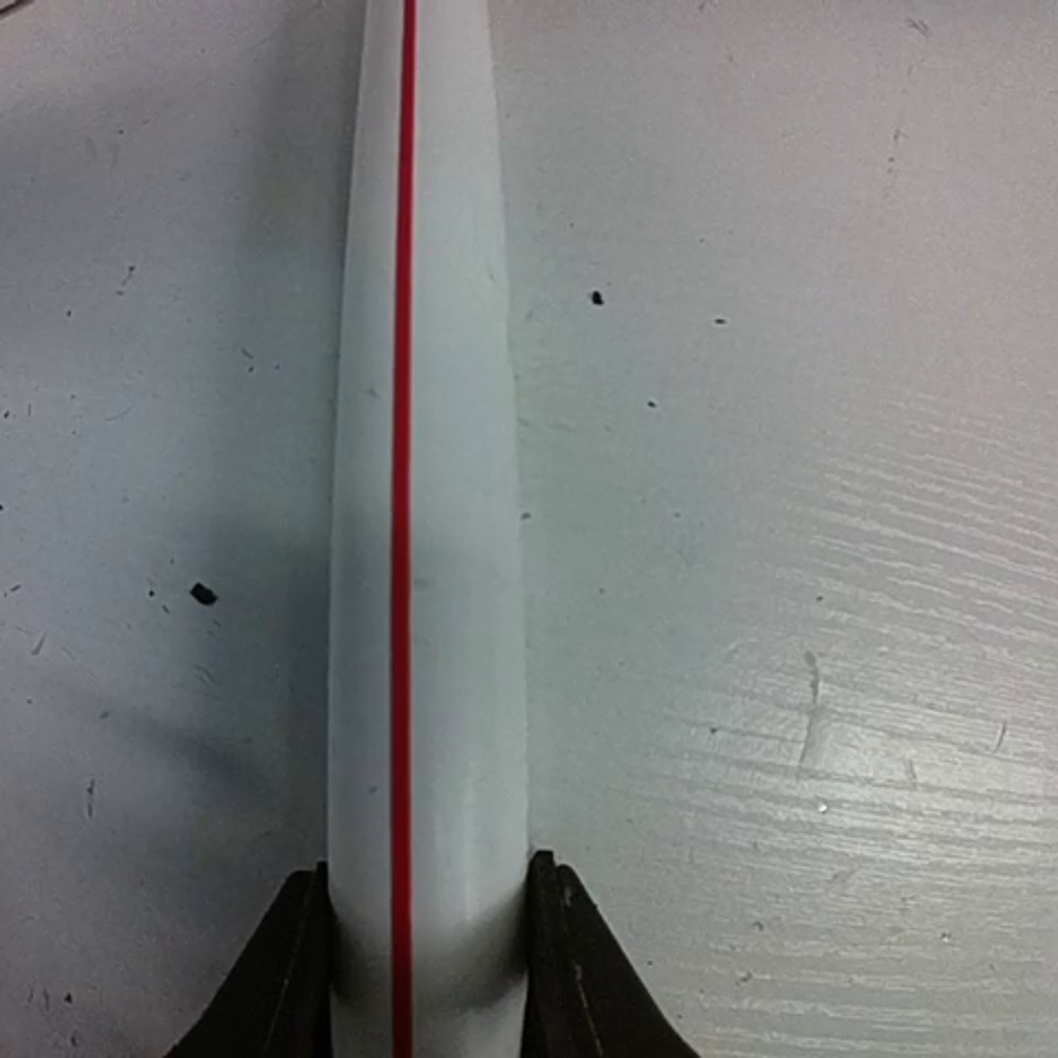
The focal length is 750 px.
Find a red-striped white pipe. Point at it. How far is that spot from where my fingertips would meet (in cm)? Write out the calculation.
Where the fingertips would meet: pixel (442, 895), depth ≈ 9.4 cm
Red-striped white pipe: pixel (426, 854), depth ≈ 8.8 cm
Ahead = object depth − fingertip depth = 8.8 − 9.4 = -0.6 cm
Right of the fingertips ≈ -0.2 cm
Down from the fingertips ≈ -0.9 cm
Total distance = √(ahead² + right² + down²) = √((-0.6)² + (-0.2)² + (-0.9)²) = 1.1 cm
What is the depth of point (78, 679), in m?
0.12
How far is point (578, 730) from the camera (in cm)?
10.0
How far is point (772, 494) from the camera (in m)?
0.10
